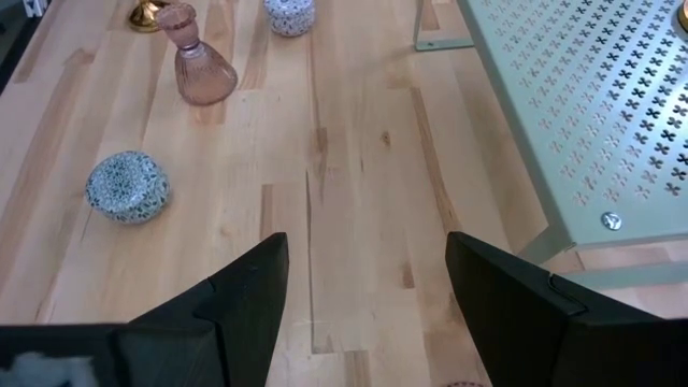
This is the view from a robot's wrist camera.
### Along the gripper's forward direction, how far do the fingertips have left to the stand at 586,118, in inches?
about 4.1 in

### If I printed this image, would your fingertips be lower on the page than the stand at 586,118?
yes

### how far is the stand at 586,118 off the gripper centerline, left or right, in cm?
right: 12.8 cm

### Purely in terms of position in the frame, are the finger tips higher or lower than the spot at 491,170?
lower

